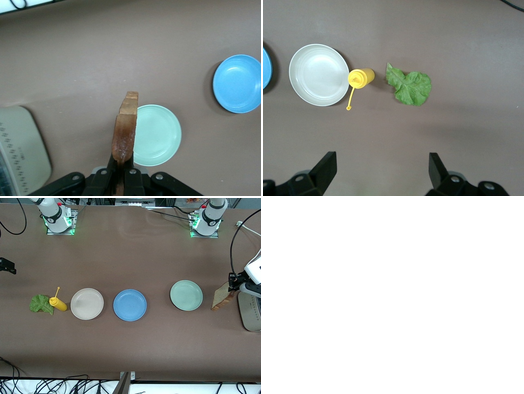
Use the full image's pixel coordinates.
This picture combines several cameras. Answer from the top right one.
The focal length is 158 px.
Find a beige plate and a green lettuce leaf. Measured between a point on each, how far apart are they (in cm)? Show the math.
Beige plate: pixel (318, 74), depth ≈ 52.0 cm
Green lettuce leaf: pixel (409, 87), depth ≈ 51.5 cm
Gap across the image ≈ 30.6 cm
Depth gap = 52.0 - 51.5 = 0.5 cm
Straight-line distance = sqrt(gap across the image^2 + depth gap^2) = sqrt(30.6^2 + 0.5^2) = 30.6 cm
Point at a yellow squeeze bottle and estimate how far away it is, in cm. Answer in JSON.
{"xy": [360, 77], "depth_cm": 37.4}
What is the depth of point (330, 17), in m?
0.49
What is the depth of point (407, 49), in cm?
49.8
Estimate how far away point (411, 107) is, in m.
0.54
